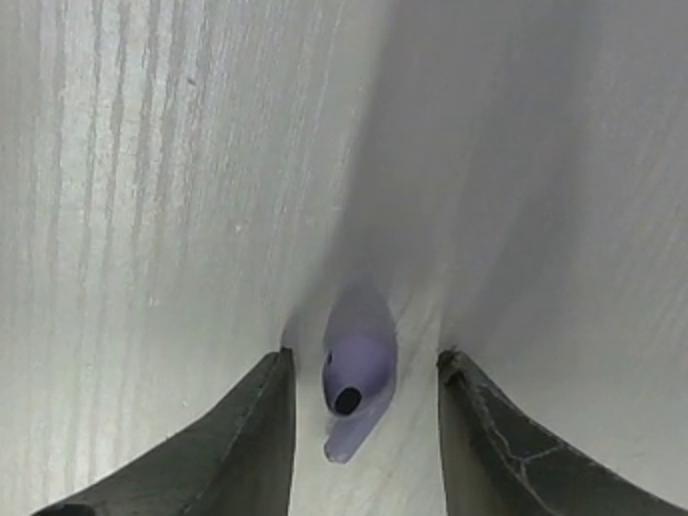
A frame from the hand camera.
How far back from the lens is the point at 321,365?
That's 152 millimetres.
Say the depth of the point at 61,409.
Roughly 163 millimetres.
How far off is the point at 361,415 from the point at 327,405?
It comes to 8 millimetres.
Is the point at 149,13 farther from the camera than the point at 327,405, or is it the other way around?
The point at 327,405 is deeper.
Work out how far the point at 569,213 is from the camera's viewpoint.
Maybe 131 millimetres.
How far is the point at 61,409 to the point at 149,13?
The distance is about 85 millimetres.
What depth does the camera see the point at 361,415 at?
The depth is 152 millimetres.
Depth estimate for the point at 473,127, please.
Its depth is about 126 millimetres.
